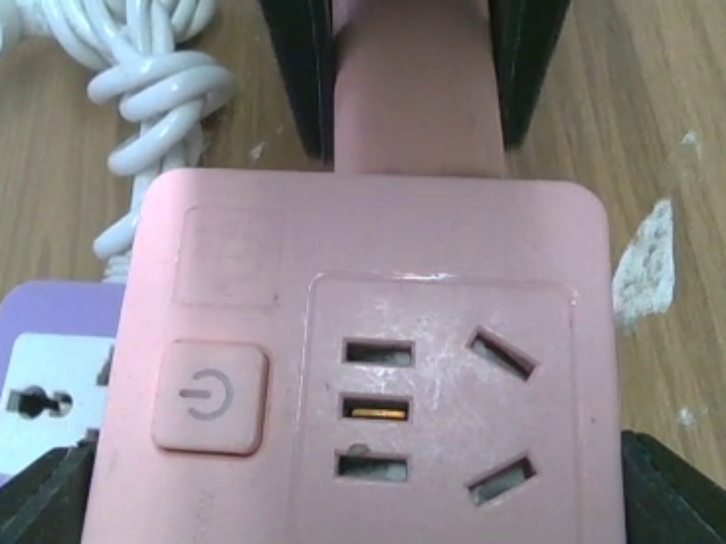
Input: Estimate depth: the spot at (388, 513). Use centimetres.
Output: Around 8.3 centimetres
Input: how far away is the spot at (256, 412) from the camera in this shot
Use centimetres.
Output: Around 8.6 centimetres
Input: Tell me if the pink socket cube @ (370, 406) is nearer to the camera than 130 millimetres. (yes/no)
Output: Yes
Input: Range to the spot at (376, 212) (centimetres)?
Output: Around 9.5 centimetres
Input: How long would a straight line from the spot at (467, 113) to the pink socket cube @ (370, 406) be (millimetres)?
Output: Around 48 millimetres
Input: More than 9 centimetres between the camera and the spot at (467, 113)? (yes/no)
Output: Yes
